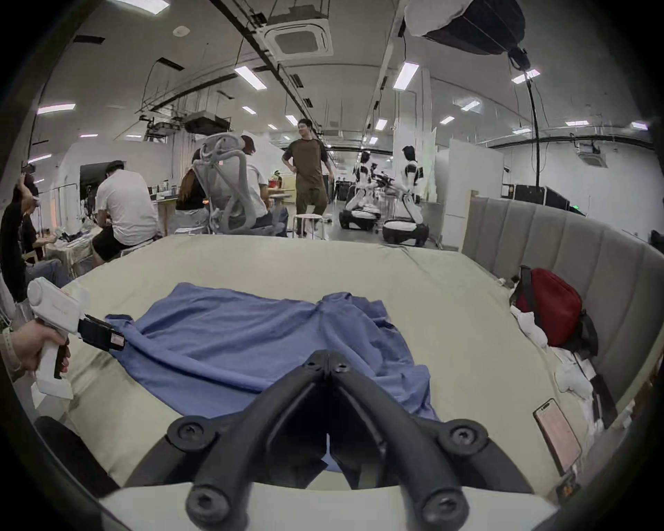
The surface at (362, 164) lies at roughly 132.5 inches from the camera.
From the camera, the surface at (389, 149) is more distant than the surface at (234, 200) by 210.9 inches.
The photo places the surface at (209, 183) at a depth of 44.5 inches.
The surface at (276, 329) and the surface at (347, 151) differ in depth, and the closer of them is the surface at (276, 329).
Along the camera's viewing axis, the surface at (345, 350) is 12.4 inches out.
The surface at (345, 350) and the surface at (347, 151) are 319.9 inches apart.
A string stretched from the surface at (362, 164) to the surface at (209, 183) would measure 117.0 inches.
